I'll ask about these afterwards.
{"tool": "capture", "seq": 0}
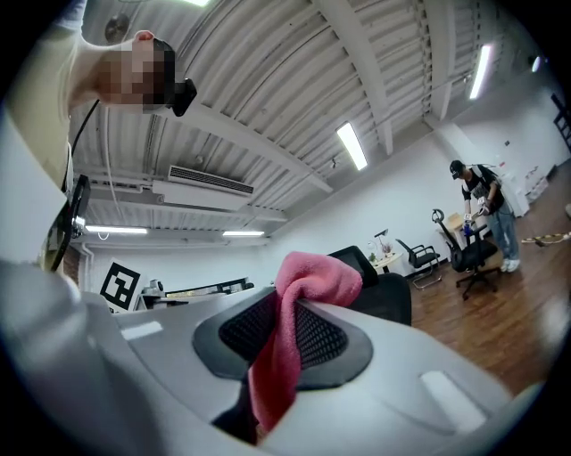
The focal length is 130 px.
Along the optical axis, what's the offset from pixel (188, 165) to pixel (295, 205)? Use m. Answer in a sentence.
The distance from the camera to pixel (295, 205) exceeds that to pixel (188, 165) by 2.38 m.

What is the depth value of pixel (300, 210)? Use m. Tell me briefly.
The camera depth at pixel (300, 210) is 4.01 m.

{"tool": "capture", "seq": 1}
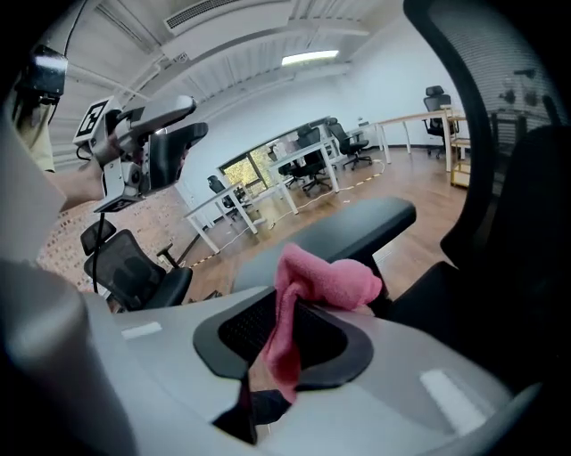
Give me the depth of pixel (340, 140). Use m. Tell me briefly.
Judging by eye, pixel (340, 140) is 2.35 m from the camera.

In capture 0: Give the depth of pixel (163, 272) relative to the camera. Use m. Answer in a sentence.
Relative to the camera, pixel (163, 272) sits at a depth of 2.70 m.

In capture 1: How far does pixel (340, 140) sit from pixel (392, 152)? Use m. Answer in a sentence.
The segment joining pixel (392, 152) and pixel (340, 140) has a length of 1.30 m.

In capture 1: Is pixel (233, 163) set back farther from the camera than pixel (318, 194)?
Yes.

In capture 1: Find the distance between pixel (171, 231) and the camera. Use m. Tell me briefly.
Looking through the camera, pixel (171, 231) is about 2.56 m away.

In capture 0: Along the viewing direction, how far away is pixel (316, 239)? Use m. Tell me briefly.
The z-distance from the camera to pixel (316, 239) is 3.70 m.

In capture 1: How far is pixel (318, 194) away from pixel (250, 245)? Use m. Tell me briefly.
Between pixel (318, 194) and pixel (250, 245), the distance is 1.31 m.

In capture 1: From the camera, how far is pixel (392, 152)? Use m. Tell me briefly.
Measured from the camera, pixel (392, 152) is 2.35 m away.

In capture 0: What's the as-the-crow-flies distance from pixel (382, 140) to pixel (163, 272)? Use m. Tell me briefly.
From pixel (382, 140) to pixel (163, 272) it is 6.09 m.

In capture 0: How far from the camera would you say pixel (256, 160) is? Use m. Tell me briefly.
Pixel (256, 160) has a depth from the camera of 2.15 m.

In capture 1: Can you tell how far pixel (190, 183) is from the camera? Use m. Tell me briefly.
From the lens, pixel (190, 183) is about 3.28 m away.

